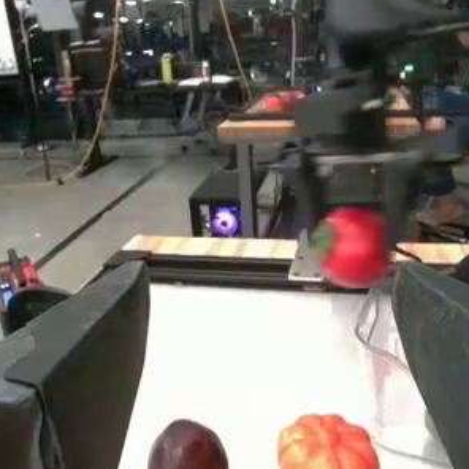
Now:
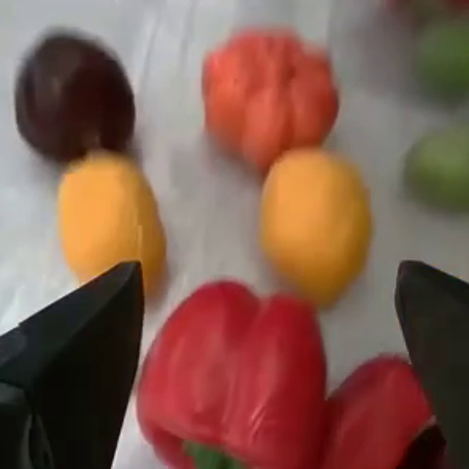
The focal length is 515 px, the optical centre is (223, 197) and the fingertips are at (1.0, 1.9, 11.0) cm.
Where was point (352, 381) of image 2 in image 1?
out of view
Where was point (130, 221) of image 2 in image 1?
out of view
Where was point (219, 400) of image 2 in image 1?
out of view
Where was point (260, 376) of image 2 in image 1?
out of view
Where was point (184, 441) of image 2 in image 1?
out of view
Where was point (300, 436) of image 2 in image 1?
out of view
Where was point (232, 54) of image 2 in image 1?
[296, 428]
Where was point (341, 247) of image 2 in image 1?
out of view
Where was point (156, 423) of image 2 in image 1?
out of view
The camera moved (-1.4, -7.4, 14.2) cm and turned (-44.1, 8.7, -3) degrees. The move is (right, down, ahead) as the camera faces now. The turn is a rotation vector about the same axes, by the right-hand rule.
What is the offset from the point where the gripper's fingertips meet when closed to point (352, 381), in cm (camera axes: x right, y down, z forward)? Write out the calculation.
Same point in image 1: out of view, so can't triangulate
Depth by eye ≈ 23.2 cm
Right of the camera = (x - centre x) × depth / focal length = (352 - 223) × 23.2 / 515 = 5.8 cm
Down from the camera = (y - centre y) × depth / focal length = (381 - 197) × 23.2 / 515 = 8.3 cm
From the fingertips = (right, down, depth) - fingertips = (5.8, 8.3, 23.2) - (1.0, 1.9, 11.0) = (4.8, 6.4, 12.2) cm
Is that point where the fingertips would close? no
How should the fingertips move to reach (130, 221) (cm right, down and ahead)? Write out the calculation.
Same point in image 1: out of view, so can't triangulate
Depth by eye ≈ 24.6 cm
Right of the camera = (x - centre x) × depth / focal length = (130 - 223) × 24.6 / 515 = -4.4 cm
Down from the camera = (y - centre y) × depth / focal length = (221 - 197) × 24.6 / 515 = 1.1 cm
From the fingertips = (right, down, depth) - fingertips = (-4.4, 1.1, 24.6) - (1.0, 1.9, 11.0) = (-5.4, -0.8, 13.6) cm
Is that point where the fingertips would close? no
